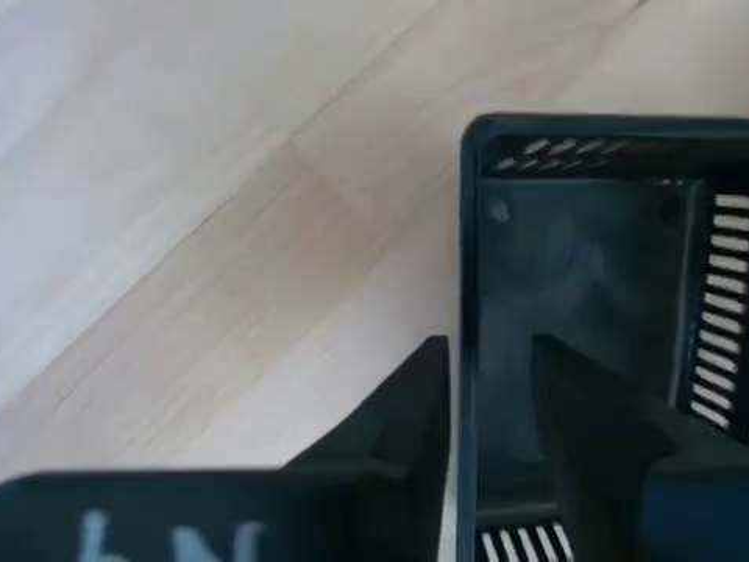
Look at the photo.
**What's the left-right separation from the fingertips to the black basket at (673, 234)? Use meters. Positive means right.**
0.072

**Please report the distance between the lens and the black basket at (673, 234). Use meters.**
0.178

